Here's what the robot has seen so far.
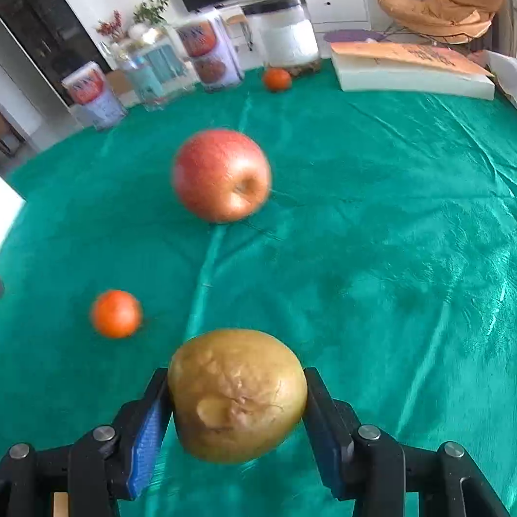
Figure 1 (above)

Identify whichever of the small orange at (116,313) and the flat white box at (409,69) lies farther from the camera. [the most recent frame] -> the flat white box
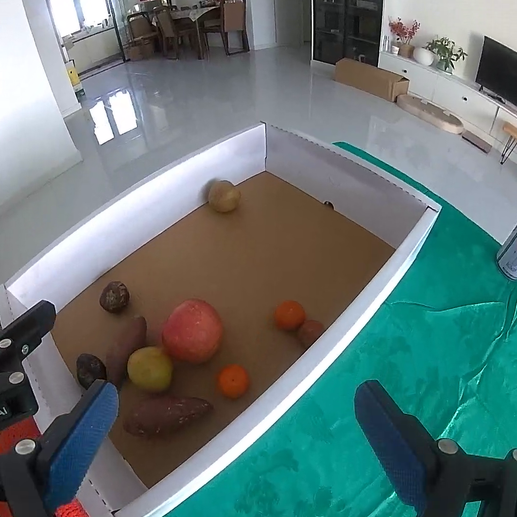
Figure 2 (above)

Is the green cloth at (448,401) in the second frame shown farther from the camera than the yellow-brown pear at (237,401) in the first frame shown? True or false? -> true
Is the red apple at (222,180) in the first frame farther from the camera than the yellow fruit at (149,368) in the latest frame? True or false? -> false
